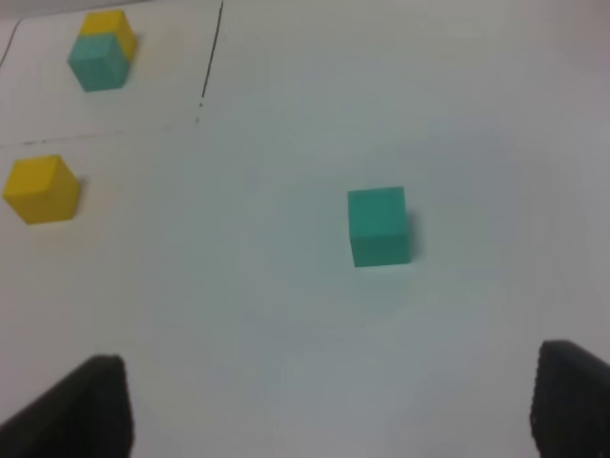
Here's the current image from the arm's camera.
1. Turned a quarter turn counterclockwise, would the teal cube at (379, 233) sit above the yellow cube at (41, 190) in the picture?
yes
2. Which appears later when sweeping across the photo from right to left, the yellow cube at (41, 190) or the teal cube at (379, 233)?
the yellow cube
